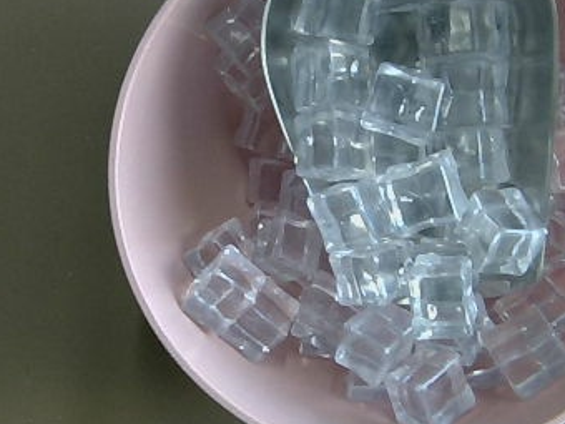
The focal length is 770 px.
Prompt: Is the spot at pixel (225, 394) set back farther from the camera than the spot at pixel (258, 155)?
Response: nope

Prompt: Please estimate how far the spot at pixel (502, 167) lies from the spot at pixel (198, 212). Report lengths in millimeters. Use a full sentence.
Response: The Euclidean distance from the spot at pixel (502, 167) to the spot at pixel (198, 212) measures 125 mm.

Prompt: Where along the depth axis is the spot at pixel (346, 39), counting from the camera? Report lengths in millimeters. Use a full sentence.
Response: The distance between the lens and the spot at pixel (346, 39) is 276 mm.

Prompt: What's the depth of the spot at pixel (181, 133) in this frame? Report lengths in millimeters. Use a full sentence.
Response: Measured from the camera, the spot at pixel (181, 133) is 308 mm away.

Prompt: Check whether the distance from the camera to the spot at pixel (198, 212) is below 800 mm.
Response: yep

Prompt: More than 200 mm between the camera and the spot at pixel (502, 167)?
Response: yep

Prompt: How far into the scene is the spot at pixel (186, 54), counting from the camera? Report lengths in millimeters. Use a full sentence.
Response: The camera depth at the spot at pixel (186, 54) is 293 mm.

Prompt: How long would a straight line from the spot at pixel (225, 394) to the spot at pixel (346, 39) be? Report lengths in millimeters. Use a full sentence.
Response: The distance of the spot at pixel (225, 394) from the spot at pixel (346, 39) is about 133 mm.

